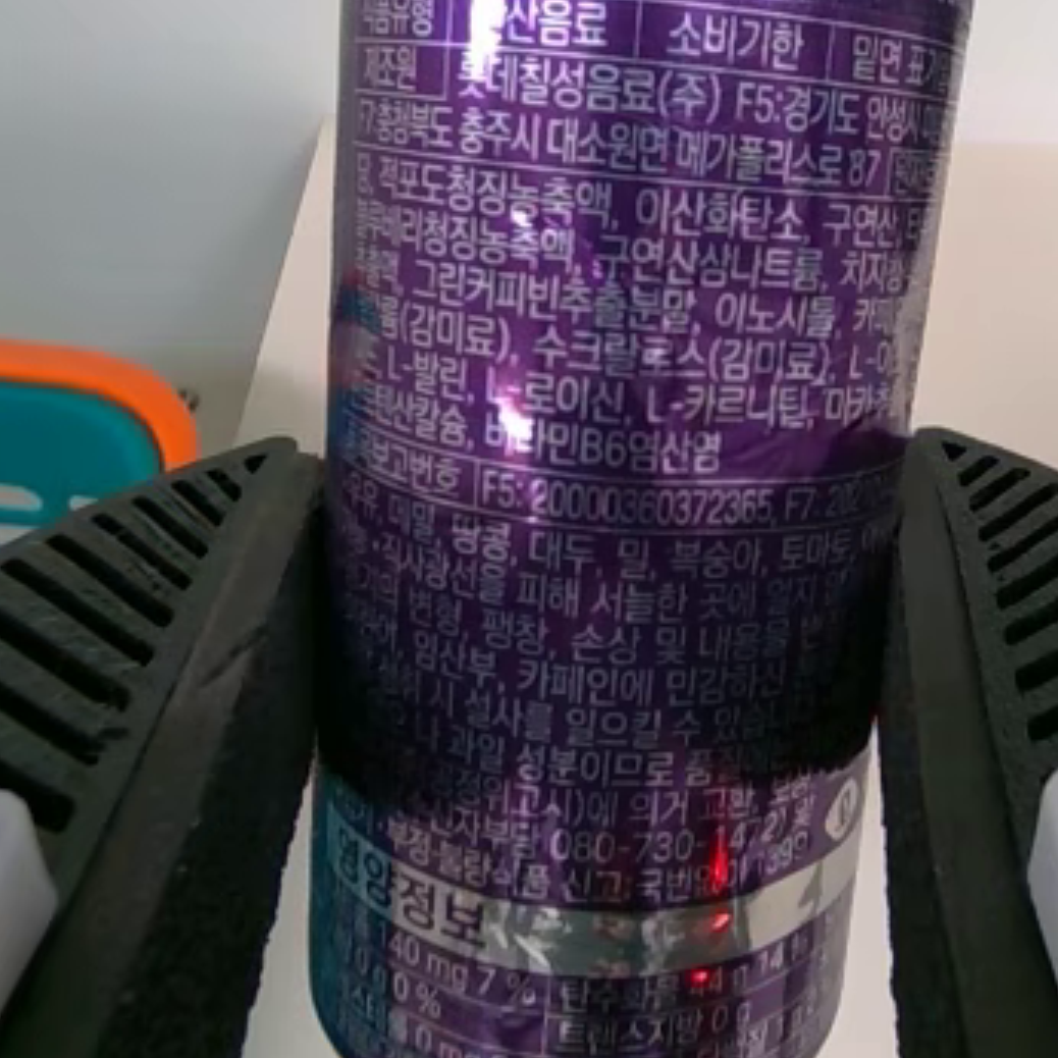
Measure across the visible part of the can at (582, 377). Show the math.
Real span ≈ 5.1 cm
Edge pixels: (330, 369), (914, 388)
Span in the image = sqrt((914 - 330)^2 + (388 - 369)^2) = 584 px
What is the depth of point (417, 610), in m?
0.098
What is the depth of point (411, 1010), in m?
0.104
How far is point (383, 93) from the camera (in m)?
0.094
